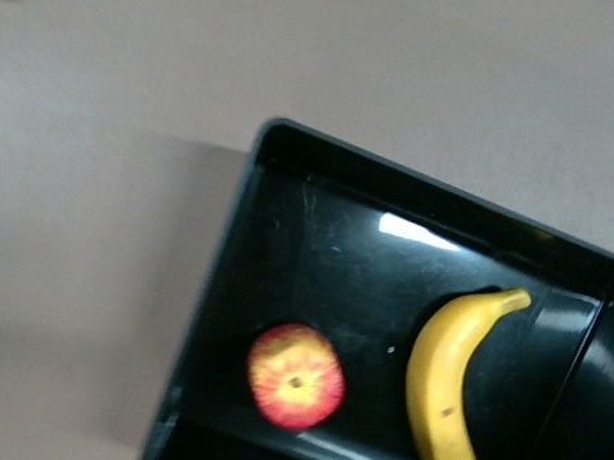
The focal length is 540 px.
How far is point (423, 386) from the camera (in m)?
0.406
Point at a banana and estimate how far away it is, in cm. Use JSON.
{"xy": [452, 333], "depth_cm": 39.9}
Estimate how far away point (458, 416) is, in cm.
40.9
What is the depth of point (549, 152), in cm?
41.4
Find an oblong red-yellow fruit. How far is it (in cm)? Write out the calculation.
Location: (296, 377)
Edges: (280, 326), (310, 425)
Apparent size = sqrt((310 - 280)^2 + (425 - 326)^2) = 103 px
Real size: about 7.4 cm
Distance from the camera = focal length * real size / apparent size = 540 * 7.4 / 103 = 38.8 cm
